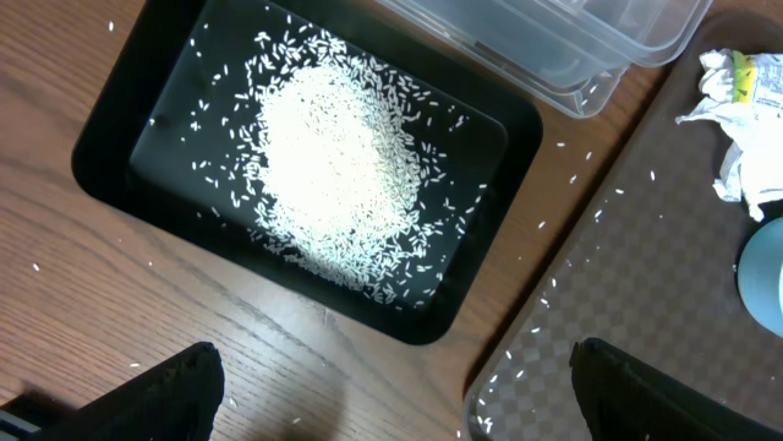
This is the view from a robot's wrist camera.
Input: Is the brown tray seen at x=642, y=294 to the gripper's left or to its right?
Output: Right.
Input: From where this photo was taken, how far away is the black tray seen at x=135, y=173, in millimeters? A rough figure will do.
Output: 288 mm.
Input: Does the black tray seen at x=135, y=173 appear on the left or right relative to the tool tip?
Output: Left.
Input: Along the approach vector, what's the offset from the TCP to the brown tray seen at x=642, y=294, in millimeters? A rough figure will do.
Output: 192 mm.
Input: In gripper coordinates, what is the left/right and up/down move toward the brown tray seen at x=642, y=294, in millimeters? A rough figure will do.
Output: 202 mm right, 122 mm down.
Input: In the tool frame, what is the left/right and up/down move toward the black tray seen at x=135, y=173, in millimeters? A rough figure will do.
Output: 189 mm left, 23 mm down.
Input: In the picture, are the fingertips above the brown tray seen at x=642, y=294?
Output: No.
